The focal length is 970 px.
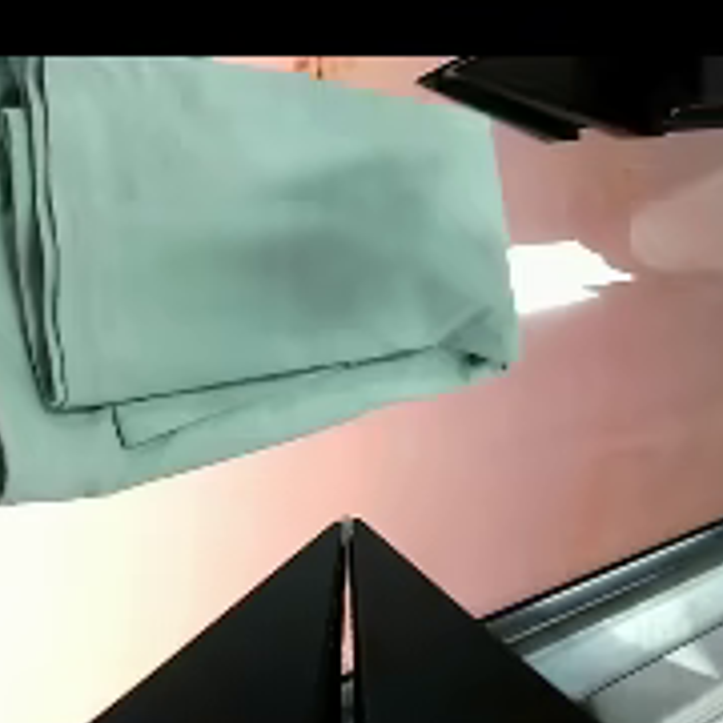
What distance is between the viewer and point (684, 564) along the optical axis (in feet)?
2.371

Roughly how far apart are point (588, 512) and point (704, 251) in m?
0.270

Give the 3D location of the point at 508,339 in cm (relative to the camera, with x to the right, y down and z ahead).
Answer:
(9.8, -1.5, 65.0)

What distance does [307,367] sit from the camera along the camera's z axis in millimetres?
533

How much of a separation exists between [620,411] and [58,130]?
1.459ft

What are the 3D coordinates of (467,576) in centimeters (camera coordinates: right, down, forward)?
(6.7, 13.5, 60.3)

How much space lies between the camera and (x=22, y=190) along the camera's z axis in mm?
446

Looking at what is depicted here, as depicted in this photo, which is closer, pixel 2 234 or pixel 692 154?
pixel 2 234

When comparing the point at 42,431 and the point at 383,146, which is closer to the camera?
the point at 42,431

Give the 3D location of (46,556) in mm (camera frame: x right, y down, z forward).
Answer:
(-149, 92, 450)

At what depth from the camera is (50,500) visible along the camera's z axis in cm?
44.3

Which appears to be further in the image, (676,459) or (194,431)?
(676,459)

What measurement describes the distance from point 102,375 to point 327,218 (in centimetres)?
17.4

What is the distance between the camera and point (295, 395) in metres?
0.529

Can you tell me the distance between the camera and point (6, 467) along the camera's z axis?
431 millimetres

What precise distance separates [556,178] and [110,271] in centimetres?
37.2

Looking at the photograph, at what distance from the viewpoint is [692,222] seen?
809mm

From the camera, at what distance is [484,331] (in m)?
0.636

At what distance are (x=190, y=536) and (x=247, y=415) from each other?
2.73 inches

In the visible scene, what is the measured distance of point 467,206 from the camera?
64.5 cm

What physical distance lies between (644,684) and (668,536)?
0.383ft
